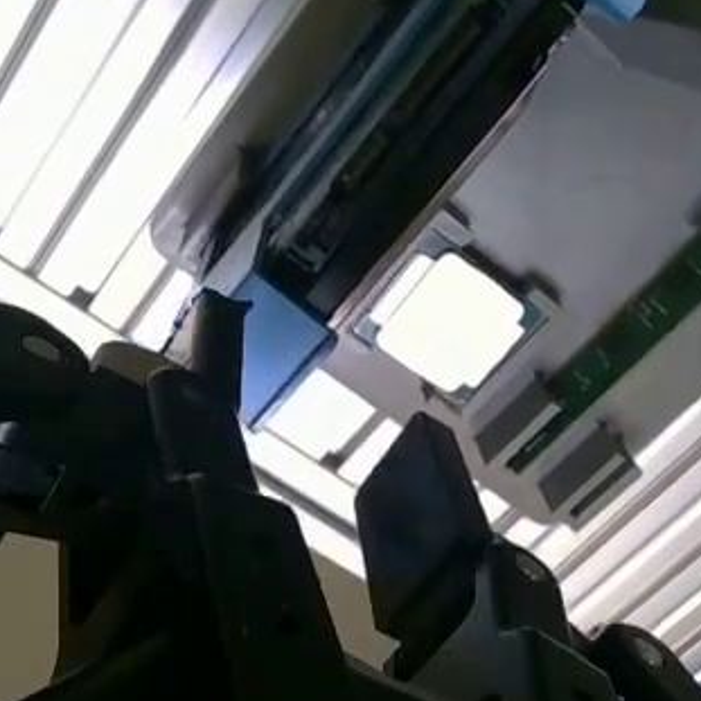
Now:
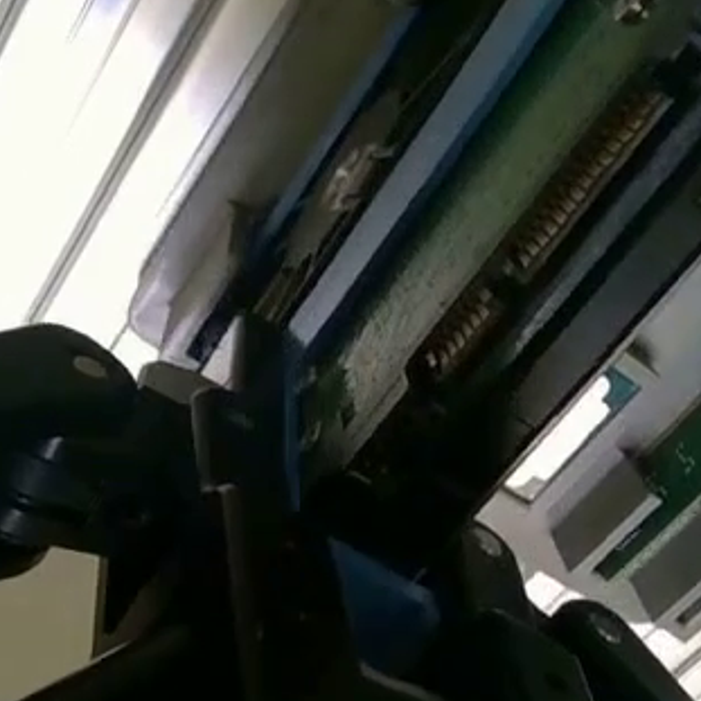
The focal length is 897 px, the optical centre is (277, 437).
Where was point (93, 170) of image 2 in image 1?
[120, 105]
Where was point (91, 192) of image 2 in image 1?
[117, 123]
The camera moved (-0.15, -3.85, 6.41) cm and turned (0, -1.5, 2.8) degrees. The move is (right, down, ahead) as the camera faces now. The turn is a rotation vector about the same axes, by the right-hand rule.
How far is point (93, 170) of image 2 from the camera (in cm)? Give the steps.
Match in image 1: (120, 105)
Lens distortion: small
Corrected for the turn = (120, 105) rotated by (0, 1.5, -2.8) degrees = (128, 114)
Shift in y = 114 - 170 = -56 px
Pixels from centre = 114 - 437 = -323 px
Depth = (focal length * move down - pixels from centre * move ahead) / shift = (897 * (-3.85) - (-323) * 6.41) / (-56) = (-3453.45 - (-2070.43)) / (-56) = -1383.02 / (-56) = 24.7 cm
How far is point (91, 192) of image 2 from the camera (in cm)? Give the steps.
Match in image 1: (117, 123)
Lens distortion: small
Corrected for the turn = (117, 123) rotated by (0, 1.5, -2.8) degrees = (126, 132)
Shift in y = 132 - 192 = -60 px
Pixels from centre = 132 - 437 = -305 px
Depth = (focal length * move down - pixels from centre * move ahead) / shift = (897 * (-3.85) - (-305) * 6.41) / (-60) = (-3453.45 - (-1955.05)) / (-60) = -1498.4 / (-60) = 25.0 cm
